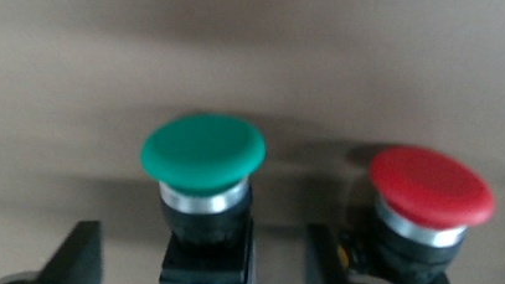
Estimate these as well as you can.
> In a photo editor, should I drag the red-capped button at (x=426, y=186) right or left to bring it horizontally closer to the green-capped button at (x=200, y=155)?
left
> If a tool sweeps the red-capped button at (x=426, y=186) rightward in the camera image, does the red-capped button at (x=426, y=186) get closer to the green-capped button at (x=200, y=155)?
no
